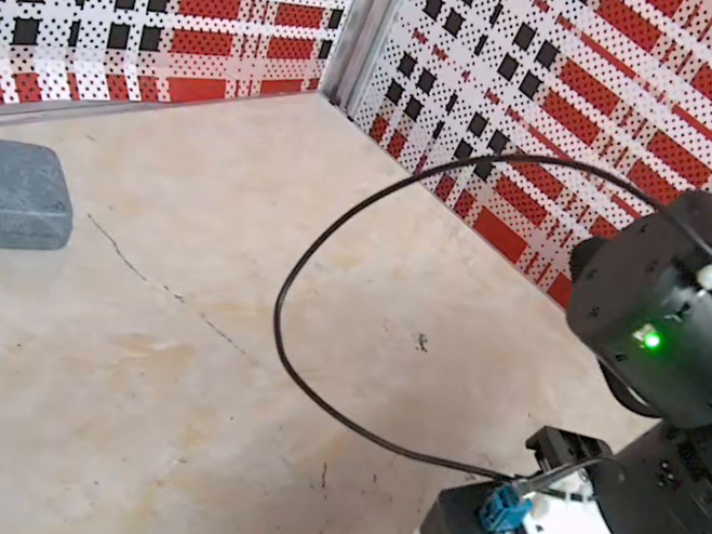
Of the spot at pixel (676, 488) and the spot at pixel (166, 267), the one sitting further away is the spot at pixel (166, 267).
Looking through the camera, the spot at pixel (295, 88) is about eight hundred fifty-four millimetres away.
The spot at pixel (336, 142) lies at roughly seven hundred seventy-five millimetres from the camera.
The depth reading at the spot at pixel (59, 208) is four hundred seventy-eight millimetres.
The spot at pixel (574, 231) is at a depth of seven hundred eighty-six millimetres.
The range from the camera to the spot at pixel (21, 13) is five hundred ninety-nine millimetres.
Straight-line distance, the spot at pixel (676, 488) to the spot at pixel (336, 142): five hundred forty-nine millimetres.
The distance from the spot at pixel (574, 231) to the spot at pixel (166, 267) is four hundred fifty-four millimetres.
